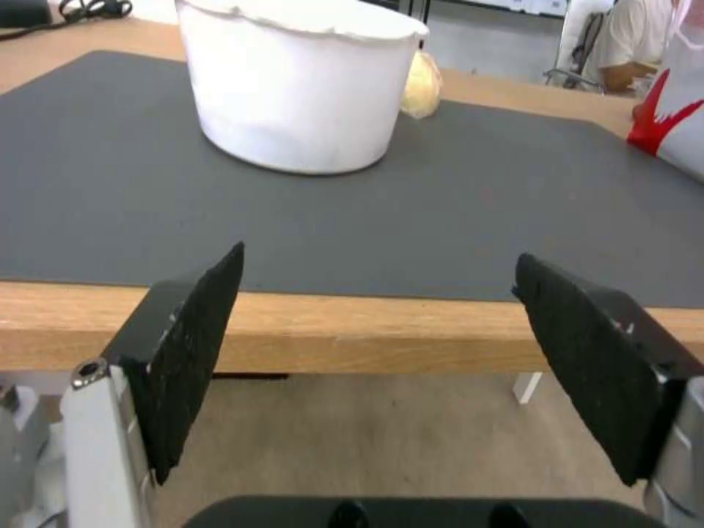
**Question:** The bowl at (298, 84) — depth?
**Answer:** 26.5 centimeters.

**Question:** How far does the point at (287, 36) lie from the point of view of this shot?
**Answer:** 24.6 centimeters.

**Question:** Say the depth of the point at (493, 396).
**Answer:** 125.6 centimeters.

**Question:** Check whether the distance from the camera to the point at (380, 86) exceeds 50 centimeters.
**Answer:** No.

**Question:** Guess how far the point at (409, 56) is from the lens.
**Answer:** 30.5 centimeters.

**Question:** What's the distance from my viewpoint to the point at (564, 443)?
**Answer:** 116.4 centimeters.

